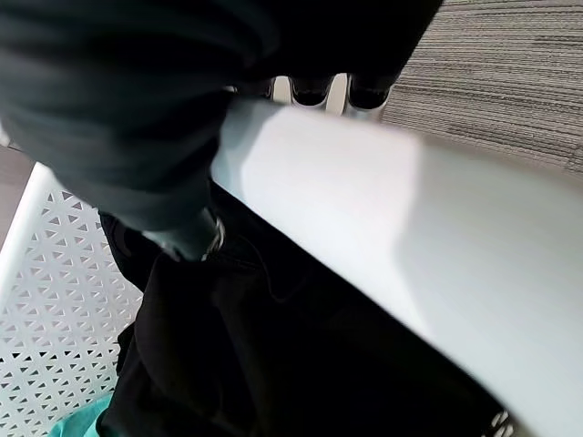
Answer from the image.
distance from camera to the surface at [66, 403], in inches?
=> I'd estimate 10.7 inches.
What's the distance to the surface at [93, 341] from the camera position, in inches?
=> That's 10.2 inches.
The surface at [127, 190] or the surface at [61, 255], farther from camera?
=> That's the surface at [61, 255].
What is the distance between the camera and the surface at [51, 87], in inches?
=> Maybe 1.8 inches.
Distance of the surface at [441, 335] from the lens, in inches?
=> Its depth is about 1.9 inches.
